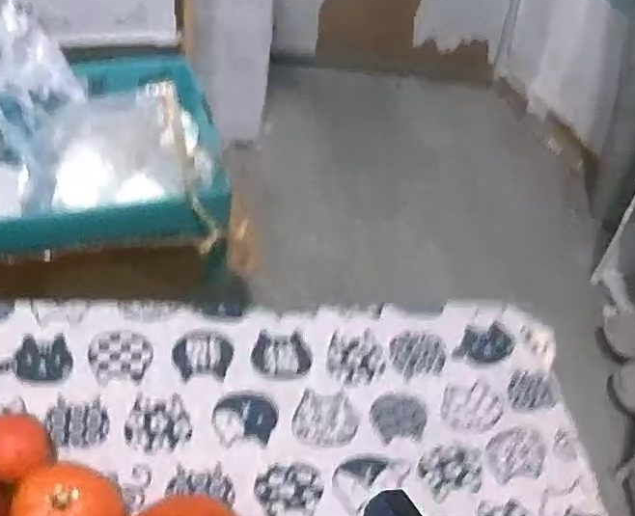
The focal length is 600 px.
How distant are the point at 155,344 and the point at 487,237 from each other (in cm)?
95.7

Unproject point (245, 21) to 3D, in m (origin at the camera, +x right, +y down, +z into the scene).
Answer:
(-0.114, -0.453, 1.075)

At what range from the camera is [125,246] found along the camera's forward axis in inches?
20.74

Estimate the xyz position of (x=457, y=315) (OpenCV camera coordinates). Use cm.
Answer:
(10.5, 4.0, 43.2)

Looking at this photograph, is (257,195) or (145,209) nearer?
(145,209)

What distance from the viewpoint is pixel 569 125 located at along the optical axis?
5.259 ft

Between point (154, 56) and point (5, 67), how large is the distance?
0.725 ft

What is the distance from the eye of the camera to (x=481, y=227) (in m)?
1.23

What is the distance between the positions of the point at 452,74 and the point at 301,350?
5.228ft

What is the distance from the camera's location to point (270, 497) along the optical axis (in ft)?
1.08

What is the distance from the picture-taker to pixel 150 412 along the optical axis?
13.56 inches

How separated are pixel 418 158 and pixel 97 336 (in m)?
1.12

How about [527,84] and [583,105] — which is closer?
[583,105]

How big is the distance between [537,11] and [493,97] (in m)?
0.31

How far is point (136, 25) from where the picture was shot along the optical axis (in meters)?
0.69

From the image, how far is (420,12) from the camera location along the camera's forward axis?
5.334 ft

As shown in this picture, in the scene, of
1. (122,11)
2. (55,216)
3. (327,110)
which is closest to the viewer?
(55,216)

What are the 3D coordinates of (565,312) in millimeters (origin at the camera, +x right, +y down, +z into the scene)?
(487, 88, 1087)

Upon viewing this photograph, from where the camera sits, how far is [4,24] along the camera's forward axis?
550mm

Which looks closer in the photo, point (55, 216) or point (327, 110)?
point (55, 216)

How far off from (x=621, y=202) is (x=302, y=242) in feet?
2.62

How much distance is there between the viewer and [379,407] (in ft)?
1.25

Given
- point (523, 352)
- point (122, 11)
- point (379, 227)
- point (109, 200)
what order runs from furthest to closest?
1. point (379, 227)
2. point (122, 11)
3. point (109, 200)
4. point (523, 352)
